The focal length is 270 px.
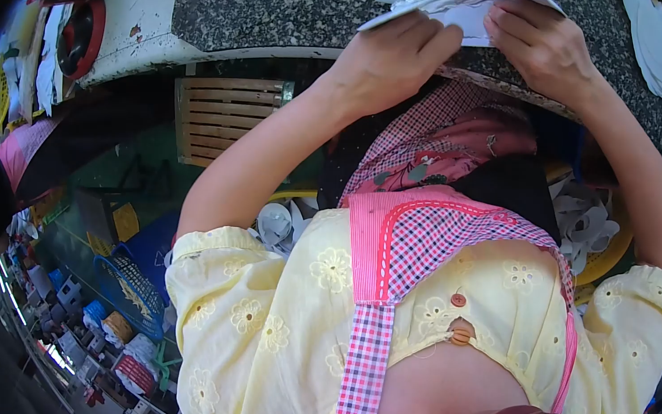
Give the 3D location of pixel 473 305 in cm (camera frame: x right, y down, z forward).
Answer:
(10.9, 7.7, 18.1)

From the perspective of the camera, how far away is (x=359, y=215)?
221 mm

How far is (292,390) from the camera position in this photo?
0.468 ft

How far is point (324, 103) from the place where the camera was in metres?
0.209

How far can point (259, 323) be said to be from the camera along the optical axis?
0.181m

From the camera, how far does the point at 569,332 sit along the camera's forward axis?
0.127 metres

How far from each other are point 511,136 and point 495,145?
0.122 feet

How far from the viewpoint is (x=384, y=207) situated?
0.227m

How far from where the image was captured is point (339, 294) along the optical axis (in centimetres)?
18.7

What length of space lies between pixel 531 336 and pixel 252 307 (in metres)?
0.202

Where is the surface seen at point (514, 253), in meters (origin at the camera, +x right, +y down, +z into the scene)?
(0.144, 0.036, 0.178)

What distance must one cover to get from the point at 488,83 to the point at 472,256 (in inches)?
7.60

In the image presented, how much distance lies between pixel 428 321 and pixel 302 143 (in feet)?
0.571

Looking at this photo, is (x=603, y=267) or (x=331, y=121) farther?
(x=603, y=267)

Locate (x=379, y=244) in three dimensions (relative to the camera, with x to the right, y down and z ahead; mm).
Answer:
(36, 28, 200)

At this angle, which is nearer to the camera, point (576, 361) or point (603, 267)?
point (576, 361)

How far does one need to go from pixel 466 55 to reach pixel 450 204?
148 mm

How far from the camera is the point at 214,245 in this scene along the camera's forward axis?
23.0 cm

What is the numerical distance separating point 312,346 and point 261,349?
34mm

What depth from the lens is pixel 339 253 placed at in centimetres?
20.5
